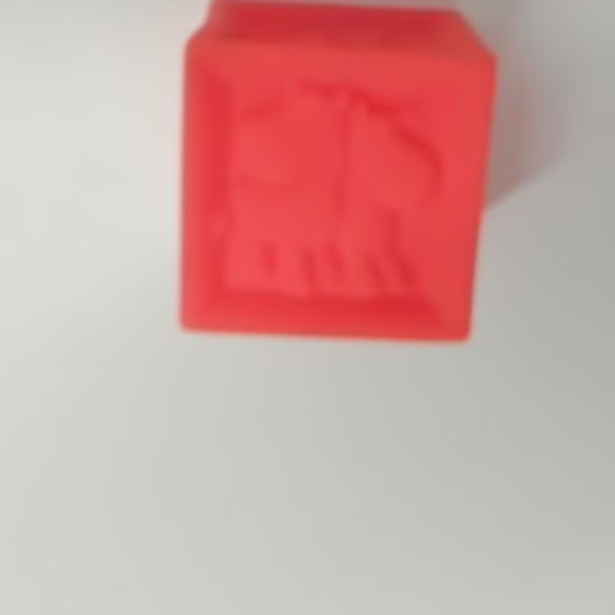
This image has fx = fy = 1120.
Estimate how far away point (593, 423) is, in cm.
27.1
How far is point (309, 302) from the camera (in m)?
0.210
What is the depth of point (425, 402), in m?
0.270
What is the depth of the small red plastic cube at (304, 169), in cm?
20.6
